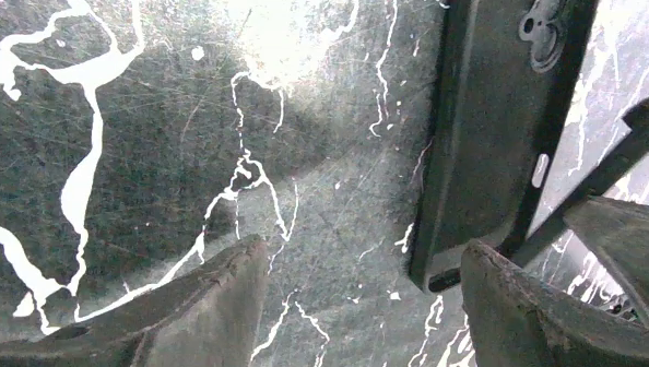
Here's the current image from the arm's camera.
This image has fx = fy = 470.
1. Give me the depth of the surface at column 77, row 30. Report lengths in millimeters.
111
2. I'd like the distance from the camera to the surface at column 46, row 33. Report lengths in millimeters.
109
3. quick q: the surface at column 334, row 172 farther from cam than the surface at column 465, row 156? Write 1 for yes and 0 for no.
0
